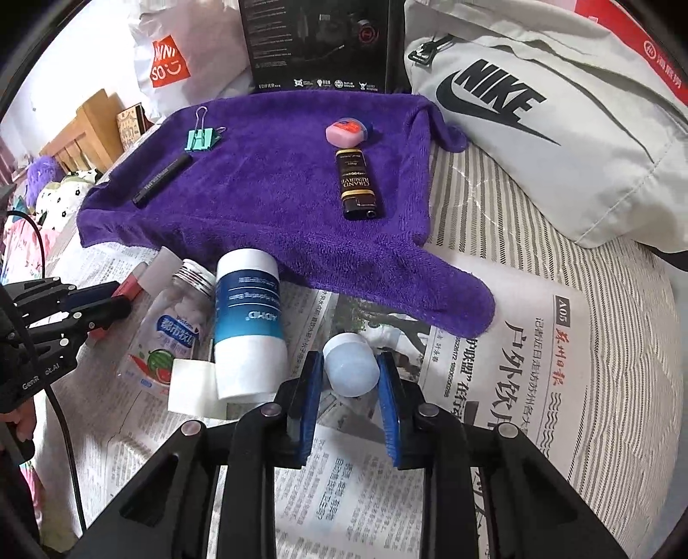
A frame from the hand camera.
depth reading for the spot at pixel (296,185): 7.6 in
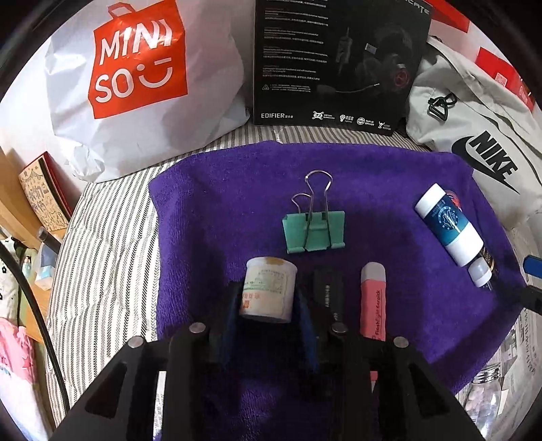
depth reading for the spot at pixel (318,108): 8.5 in
